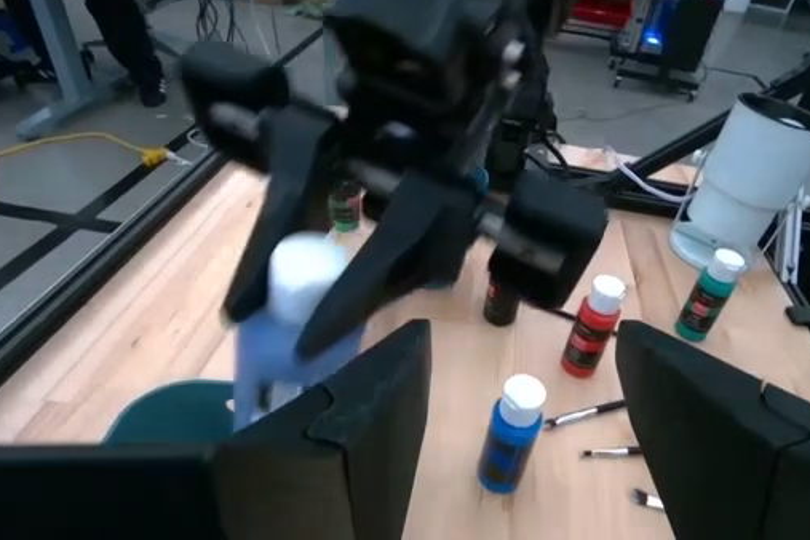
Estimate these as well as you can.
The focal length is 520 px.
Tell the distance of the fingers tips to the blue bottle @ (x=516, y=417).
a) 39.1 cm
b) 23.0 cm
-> b) 23.0 cm
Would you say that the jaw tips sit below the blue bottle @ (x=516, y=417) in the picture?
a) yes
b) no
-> b) no
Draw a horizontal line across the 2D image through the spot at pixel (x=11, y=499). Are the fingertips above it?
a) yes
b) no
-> a) yes
